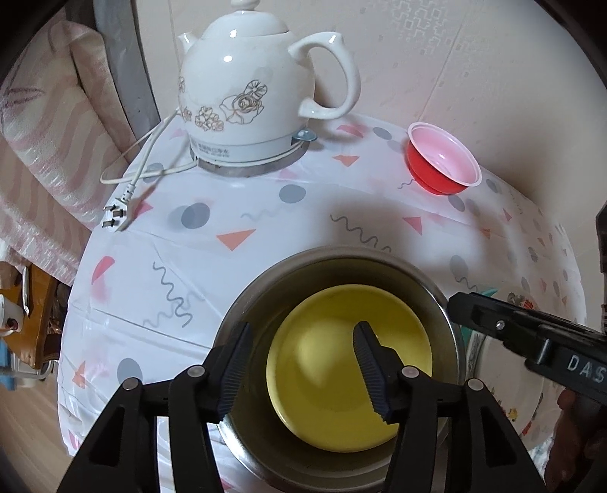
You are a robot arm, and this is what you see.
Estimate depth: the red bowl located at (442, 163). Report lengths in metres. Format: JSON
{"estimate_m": 0.278}
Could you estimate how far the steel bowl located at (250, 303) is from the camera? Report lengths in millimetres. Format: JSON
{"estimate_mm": 135}
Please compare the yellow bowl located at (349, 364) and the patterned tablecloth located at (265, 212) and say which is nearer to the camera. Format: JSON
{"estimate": "yellow bowl"}
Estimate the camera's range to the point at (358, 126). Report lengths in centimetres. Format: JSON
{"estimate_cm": 29.6}
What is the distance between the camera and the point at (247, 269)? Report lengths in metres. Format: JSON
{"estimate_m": 0.195}
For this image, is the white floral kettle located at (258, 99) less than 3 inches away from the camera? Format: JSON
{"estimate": false}
